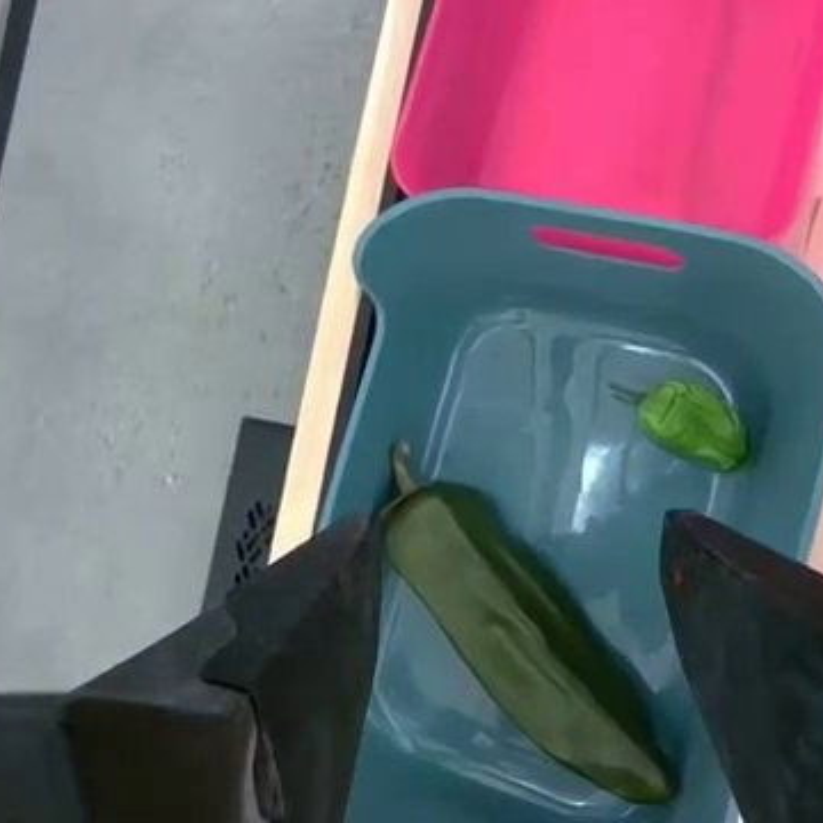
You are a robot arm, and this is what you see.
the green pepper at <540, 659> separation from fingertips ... 14.6 cm
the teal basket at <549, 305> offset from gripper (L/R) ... Right 2.5 cm
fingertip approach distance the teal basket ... 17.8 cm
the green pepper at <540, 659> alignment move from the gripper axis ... Right 1.8 cm; down 10.1 cm
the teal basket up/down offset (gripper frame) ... Up 0.1 cm
